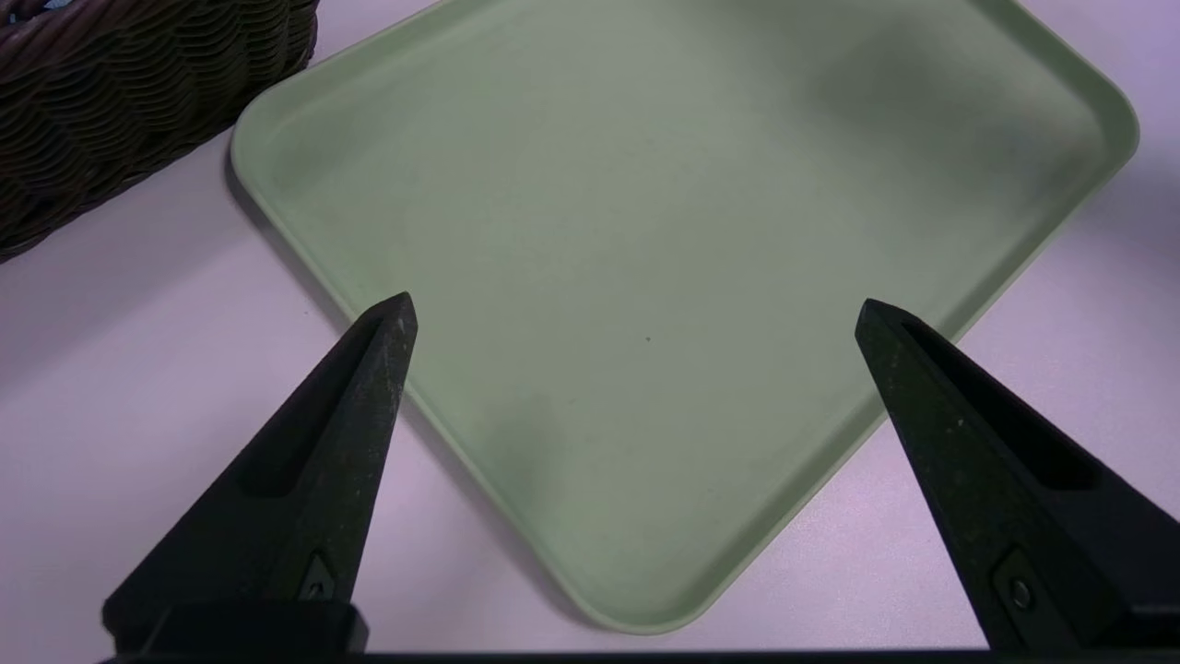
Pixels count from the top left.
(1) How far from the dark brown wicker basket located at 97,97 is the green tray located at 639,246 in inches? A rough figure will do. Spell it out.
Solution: eight inches
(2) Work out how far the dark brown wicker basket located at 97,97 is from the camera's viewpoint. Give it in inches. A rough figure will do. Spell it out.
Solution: seven inches
